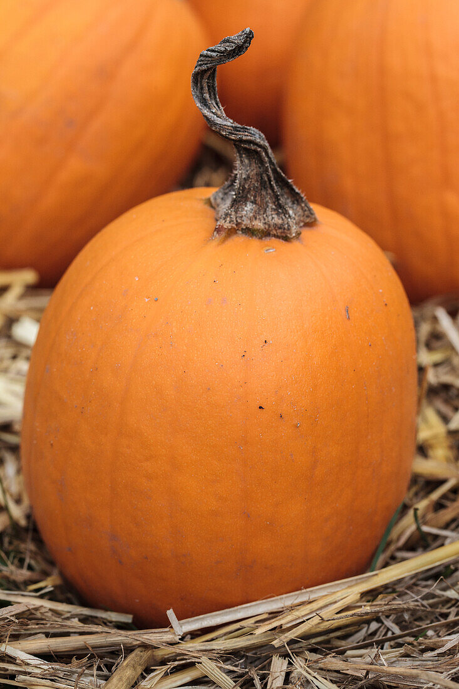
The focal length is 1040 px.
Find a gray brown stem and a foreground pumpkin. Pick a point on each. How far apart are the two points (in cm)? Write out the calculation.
Gray brown stem: pixel (253, 161), depth ≈ 53.4 cm
Foreground pumpkin: pixel (220, 393), depth ≈ 50.0 cm
Difference across the image ≈ 11.8 cm
Depth difference = 53.4 - 50.0 = 3.4 cm
Distance = √(difference across the image² + depth difference²) = √(11.8² + 3.4²) = 12.3 cm
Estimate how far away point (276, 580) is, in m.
0.527
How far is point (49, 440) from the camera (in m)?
0.543
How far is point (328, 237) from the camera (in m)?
0.558
